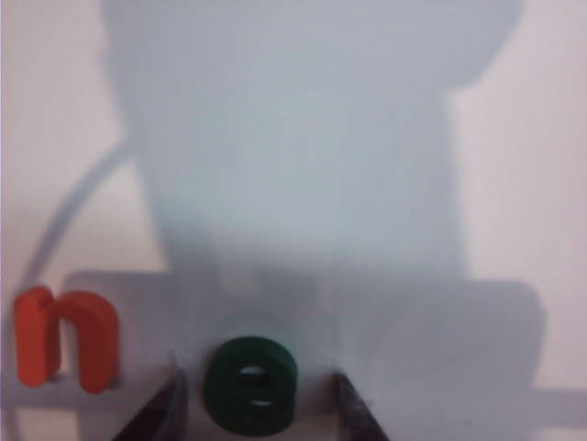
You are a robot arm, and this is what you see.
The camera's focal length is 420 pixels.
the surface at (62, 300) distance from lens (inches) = 3.8
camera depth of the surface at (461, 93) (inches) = 3.4
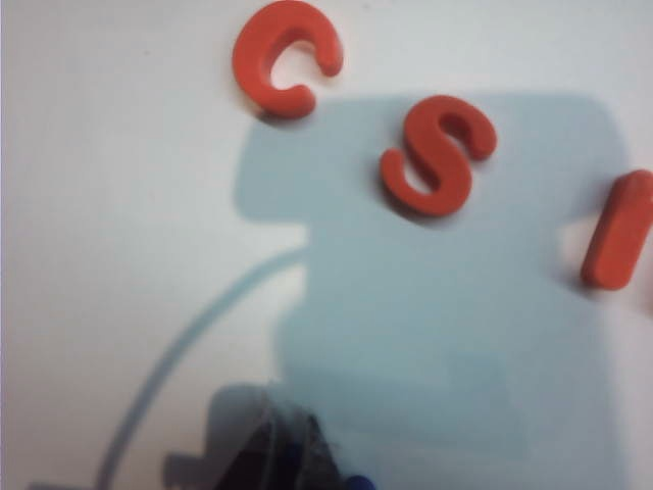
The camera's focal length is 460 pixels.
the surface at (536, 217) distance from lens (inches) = 3.7
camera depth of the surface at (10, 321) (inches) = 4.6
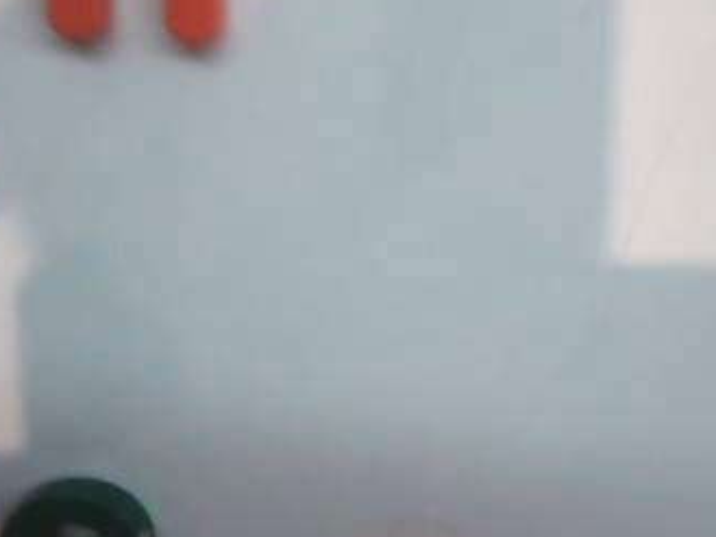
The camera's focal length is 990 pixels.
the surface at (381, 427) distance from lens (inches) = 5.7
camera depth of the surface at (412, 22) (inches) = 5.1
